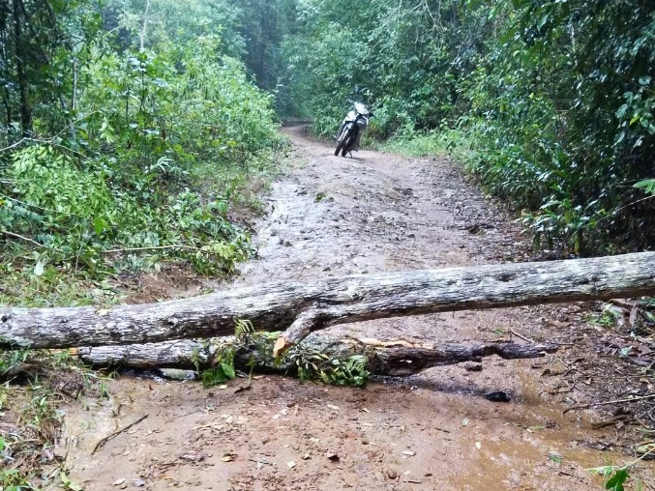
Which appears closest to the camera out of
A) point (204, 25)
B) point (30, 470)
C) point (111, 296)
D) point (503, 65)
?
point (30, 470)

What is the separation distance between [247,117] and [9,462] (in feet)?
32.1

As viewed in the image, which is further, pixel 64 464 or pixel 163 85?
pixel 163 85

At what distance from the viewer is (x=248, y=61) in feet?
85.8

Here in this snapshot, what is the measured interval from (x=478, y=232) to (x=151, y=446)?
5.51 meters

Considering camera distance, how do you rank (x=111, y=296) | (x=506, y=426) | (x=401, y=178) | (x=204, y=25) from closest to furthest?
(x=506, y=426) < (x=111, y=296) < (x=401, y=178) < (x=204, y=25)

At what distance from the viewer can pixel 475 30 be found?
46.4 feet

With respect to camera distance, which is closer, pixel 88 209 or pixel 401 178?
pixel 88 209

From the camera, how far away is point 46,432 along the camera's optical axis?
2.99 m

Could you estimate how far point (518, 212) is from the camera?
7.96m

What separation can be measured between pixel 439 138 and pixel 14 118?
10910 mm

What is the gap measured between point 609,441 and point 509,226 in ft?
15.5

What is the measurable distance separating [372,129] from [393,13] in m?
3.54

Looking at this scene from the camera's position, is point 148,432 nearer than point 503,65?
Yes

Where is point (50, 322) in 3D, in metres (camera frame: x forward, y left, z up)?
(3.51, 1.66, -0.46)

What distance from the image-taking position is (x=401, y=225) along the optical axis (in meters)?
7.77

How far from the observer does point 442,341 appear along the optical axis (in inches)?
170

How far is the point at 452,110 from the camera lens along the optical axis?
15919 mm

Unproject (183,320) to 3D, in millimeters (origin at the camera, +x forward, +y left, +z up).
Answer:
(3556, 880, -458)

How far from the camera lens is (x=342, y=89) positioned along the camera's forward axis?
67.2 feet

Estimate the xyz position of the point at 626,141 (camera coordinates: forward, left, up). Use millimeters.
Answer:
(5010, -2649, 922)

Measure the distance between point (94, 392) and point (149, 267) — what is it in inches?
78.8

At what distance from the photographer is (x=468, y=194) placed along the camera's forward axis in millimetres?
9759
